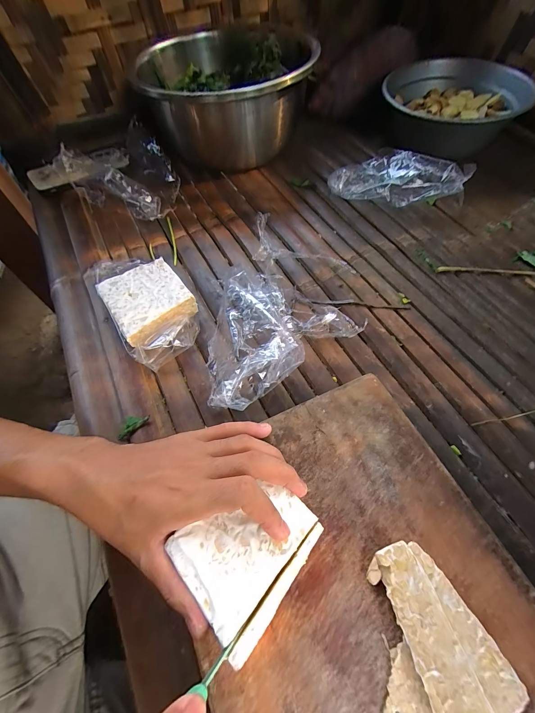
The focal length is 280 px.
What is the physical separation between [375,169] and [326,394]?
0.41 meters

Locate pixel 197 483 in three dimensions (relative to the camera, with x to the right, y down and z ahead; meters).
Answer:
(-0.048, 0.087, 0.191)

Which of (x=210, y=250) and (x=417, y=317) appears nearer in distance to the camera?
(x=417, y=317)

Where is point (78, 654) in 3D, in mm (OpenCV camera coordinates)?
(-187, 295, 277)

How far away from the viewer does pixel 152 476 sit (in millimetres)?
195

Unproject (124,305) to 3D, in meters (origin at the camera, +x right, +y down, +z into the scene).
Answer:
(-0.169, -0.060, 0.331)

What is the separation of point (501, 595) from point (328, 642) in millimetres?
126

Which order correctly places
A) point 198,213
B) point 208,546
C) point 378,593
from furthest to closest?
point 198,213, point 378,593, point 208,546

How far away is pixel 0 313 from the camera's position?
3.307 feet

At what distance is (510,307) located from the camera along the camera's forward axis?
0.35m

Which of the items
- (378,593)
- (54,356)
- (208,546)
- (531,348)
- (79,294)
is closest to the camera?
(208,546)

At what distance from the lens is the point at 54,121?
52.7 centimetres

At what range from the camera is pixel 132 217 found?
45.9cm

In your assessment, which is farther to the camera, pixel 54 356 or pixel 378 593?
pixel 54 356

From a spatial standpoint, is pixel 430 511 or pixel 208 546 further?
pixel 430 511

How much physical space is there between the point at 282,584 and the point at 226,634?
0.04 m

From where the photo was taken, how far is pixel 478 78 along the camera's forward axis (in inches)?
20.06

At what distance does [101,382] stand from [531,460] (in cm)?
45.1

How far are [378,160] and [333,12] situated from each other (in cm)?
43.9

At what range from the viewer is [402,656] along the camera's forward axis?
0.610 ft

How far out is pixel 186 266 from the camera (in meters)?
0.41

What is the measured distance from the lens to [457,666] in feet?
0.56
